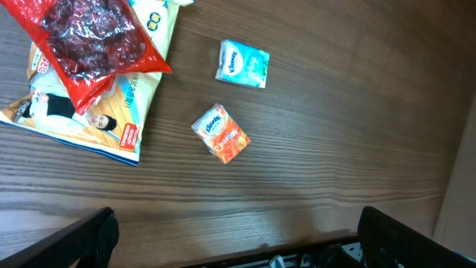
1. If this were one lens of a stereo pair, which would show the smaller disparity between left and right images: the red pouch or the orange Kleenex pack?
[1] the red pouch [2] the orange Kleenex pack
2
2. Pick the item nearer the photo's right edge: the orange Kleenex pack or the red pouch?
[1] the orange Kleenex pack [2] the red pouch
1
3. If tape were laid horizontally from the left edge of the picture, which would it reach using less tape, the orange Kleenex pack or the red pouch?
[1] the orange Kleenex pack [2] the red pouch
2
4. If a sonar at the camera pinged, whose echo would come back first, the red pouch or the orange Kleenex pack?
[1] the red pouch [2] the orange Kleenex pack
1
